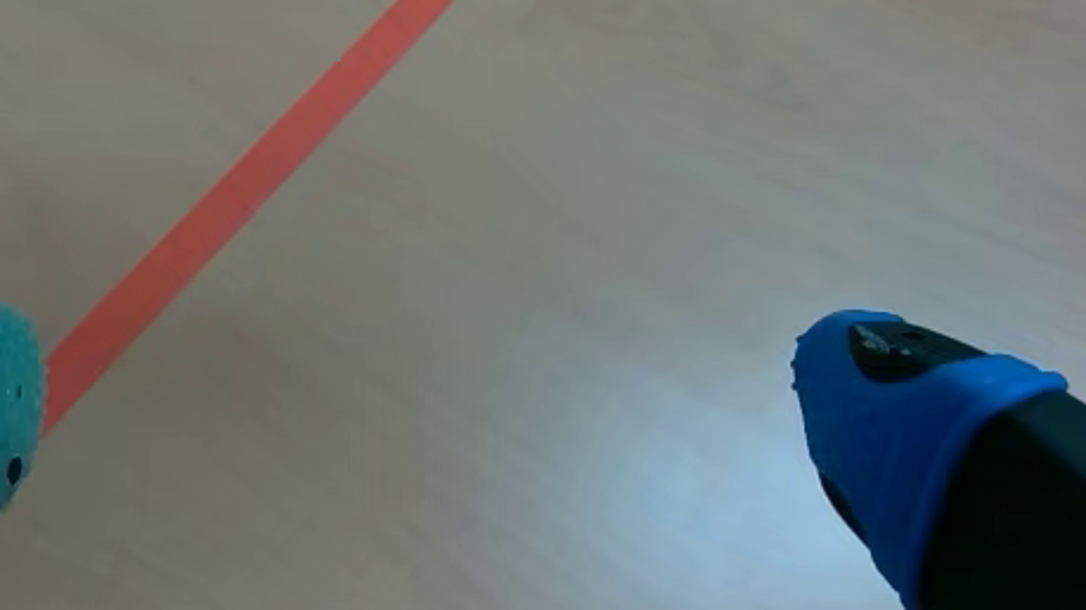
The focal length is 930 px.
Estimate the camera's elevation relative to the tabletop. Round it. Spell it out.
Thirty centimetres.
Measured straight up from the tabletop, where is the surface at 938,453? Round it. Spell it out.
Twenty-two centimetres.
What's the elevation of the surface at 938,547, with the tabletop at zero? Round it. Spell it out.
Twenty-one centimetres.
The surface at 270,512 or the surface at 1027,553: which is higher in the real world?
The surface at 1027,553.
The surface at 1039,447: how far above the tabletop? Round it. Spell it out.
Twenty-three centimetres.
